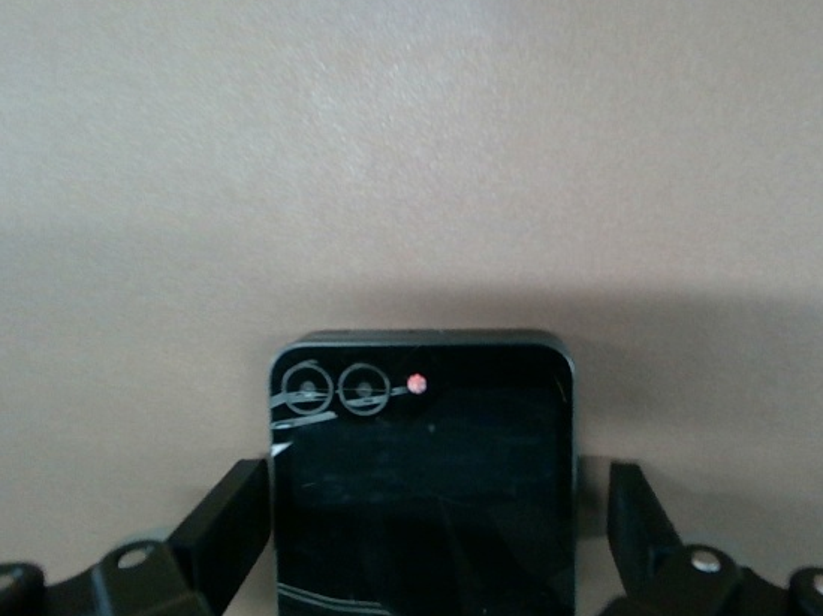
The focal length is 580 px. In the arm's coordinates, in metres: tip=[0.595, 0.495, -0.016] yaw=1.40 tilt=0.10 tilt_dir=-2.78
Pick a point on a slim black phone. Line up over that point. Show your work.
Slim black phone: at (424, 458)
Spot straight below the gripper: (444, 477)
Error right in the image ≈ -0.002 m
Error up in the image ≈ 0.016 m
Image right, in the arm's axes = (cos(yaw), sin(yaw)) = (cos(1.40), sin(1.40)) = (0.170, 0.985)
Image up, in the arm's axes = (-sin(yaw), cos(yaw)) = (-0.985, 0.170)
Move = error right · image right + error up · image up = -0.002 · (0.170, 0.985) + 0.016 · (-0.985, 0.170) = (-0.016, 0.001) m
New position = tip + move = (0.595, 0.495) + (-0.016, 0.001) = (0.579, 0.496) m
Length of the move = √((-0.016)² + 0.001²) = 0.016 m
Lined up already (within 0.02 m)? 0.016 < 0.02, so yes
